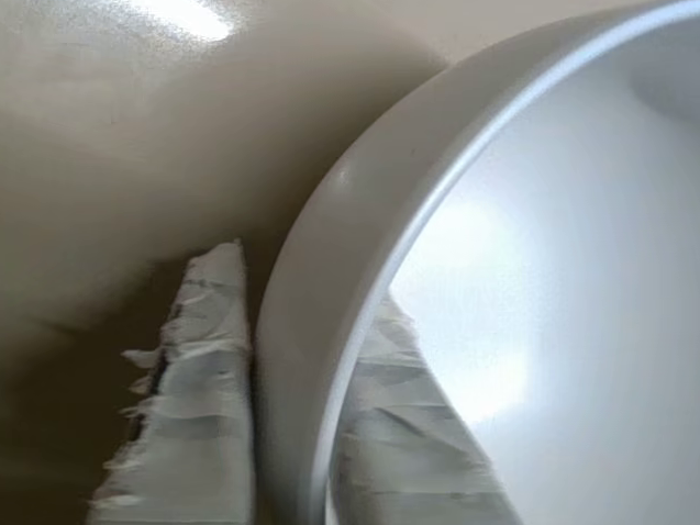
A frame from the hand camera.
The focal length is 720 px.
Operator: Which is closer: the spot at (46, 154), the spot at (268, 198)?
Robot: the spot at (46, 154)
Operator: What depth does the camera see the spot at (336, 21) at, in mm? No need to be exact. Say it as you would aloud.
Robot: one hundred forty-two millimetres
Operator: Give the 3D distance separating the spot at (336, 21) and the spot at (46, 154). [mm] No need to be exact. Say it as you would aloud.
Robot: sixty-one millimetres
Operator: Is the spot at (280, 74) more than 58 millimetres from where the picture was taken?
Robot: yes
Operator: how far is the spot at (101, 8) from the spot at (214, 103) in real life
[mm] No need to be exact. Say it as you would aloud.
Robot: twenty-six millimetres
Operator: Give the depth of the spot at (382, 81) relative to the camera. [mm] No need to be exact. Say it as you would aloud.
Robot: one hundred fifty-one millimetres
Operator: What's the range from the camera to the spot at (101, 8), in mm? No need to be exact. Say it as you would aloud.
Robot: one hundred seventeen millimetres
